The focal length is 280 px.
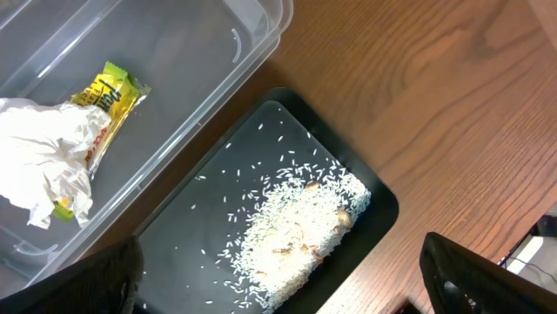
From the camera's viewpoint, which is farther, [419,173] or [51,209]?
[419,173]

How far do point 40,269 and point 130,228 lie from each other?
8.4cm

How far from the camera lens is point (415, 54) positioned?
0.310 m

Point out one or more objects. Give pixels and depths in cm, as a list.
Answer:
- black tray (376, 210): 31.5 cm
- food scraps (295, 222): 30.6 cm

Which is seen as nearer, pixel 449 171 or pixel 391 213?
pixel 391 213

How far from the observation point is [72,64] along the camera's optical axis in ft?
0.800

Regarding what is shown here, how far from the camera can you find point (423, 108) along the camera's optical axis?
0.321 meters

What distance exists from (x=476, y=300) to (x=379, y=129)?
0.860ft

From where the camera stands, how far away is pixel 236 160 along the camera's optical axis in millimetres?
286

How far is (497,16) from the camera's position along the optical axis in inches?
12.78

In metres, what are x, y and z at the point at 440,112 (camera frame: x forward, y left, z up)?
(0.326, -0.192, 0.051)

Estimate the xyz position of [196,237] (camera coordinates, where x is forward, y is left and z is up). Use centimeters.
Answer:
(28.8, 8.1, -8.3)

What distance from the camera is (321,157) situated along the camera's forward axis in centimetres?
30.3

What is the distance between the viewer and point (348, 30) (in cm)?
29.2

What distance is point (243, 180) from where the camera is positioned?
290 mm

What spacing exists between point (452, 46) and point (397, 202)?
19.2 cm

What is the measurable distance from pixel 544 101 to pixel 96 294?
489 mm

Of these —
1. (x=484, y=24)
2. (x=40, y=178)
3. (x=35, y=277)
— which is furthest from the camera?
(x=484, y=24)
